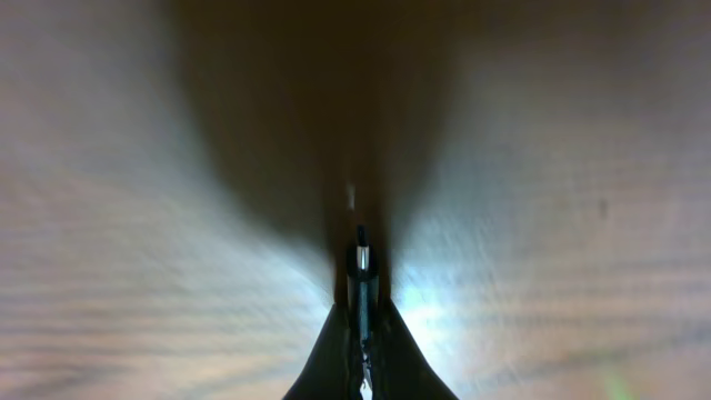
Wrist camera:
1. I'd like the distance from the camera to the point at <314, 157>.
68 millimetres
2. How far does the point at <39, 99> lie from the point of view of this shot?
60 millimetres
3. From where this photo was taken, how far away is the point at <236, 163>?
69 millimetres
4. Less than 50 millimetres from the camera: is that where the point at <67, 165> is? (yes/no)
no
